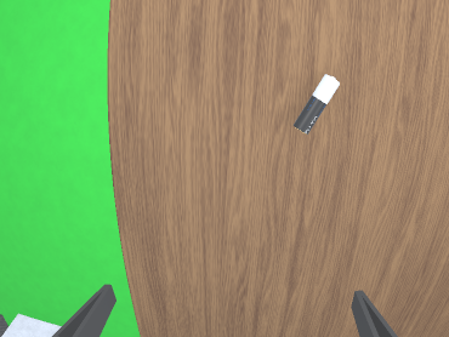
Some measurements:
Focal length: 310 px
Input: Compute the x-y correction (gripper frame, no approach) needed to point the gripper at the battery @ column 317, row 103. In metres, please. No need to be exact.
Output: right: 0.06 m, up: 0.05 m
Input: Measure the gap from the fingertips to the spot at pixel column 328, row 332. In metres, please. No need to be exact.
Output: approximately 0.31 m
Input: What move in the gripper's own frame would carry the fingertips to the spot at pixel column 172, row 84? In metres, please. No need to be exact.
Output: left: 0.06 m, up: 0.06 m, forward: 0.17 m
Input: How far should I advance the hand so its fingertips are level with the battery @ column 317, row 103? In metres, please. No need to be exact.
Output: approximately 0.16 m
